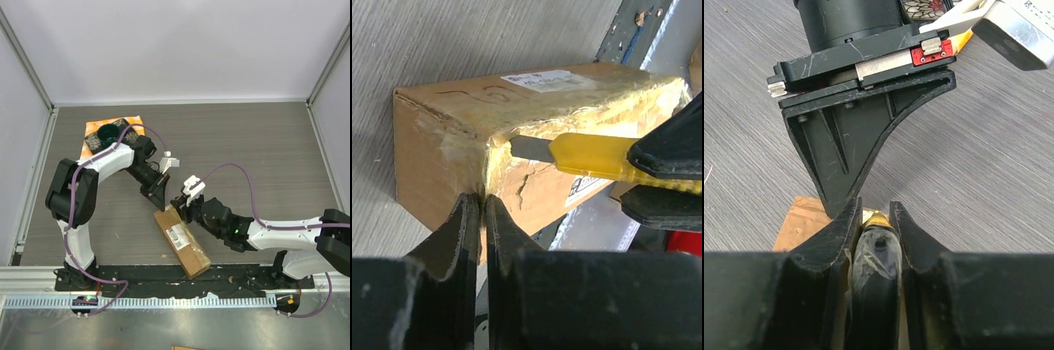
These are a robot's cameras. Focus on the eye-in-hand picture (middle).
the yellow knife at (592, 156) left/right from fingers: 4.0 centimeters to the right
